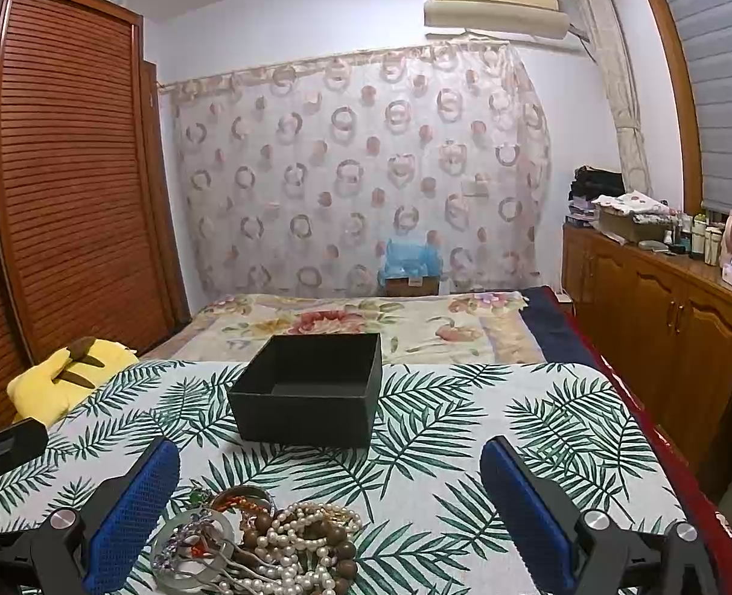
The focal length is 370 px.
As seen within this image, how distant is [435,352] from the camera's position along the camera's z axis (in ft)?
3.55

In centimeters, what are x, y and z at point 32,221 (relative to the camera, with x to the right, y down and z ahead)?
(-89.1, -24.3, 69.2)

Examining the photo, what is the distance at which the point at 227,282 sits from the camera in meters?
2.35

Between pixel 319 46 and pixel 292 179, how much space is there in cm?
88.4

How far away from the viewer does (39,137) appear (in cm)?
67.8

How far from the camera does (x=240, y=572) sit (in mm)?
179

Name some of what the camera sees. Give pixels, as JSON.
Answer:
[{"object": "black box", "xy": [311, 396]}, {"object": "pearl strand", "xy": [308, 565]}]

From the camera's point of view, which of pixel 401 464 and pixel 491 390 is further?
pixel 491 390

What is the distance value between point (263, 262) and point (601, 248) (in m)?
1.97

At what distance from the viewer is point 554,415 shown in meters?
0.32

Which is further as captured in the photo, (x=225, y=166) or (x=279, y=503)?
(x=225, y=166)

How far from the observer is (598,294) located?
166.0 cm

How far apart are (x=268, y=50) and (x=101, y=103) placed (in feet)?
4.40

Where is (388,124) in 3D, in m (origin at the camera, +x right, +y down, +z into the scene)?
(0.147, -1.014, 2.004)

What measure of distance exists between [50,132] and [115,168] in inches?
13.18

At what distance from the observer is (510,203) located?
2.04 metres

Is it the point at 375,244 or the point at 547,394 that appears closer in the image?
the point at 547,394

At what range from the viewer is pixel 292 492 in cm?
26.3
